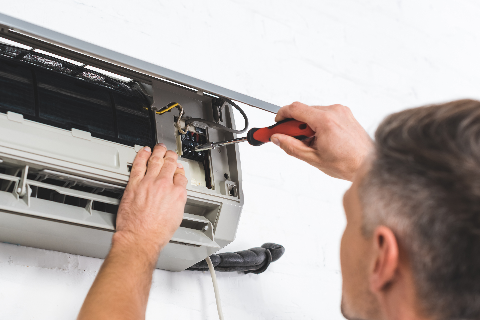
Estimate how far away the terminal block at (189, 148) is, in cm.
128.6
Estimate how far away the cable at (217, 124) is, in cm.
127.3
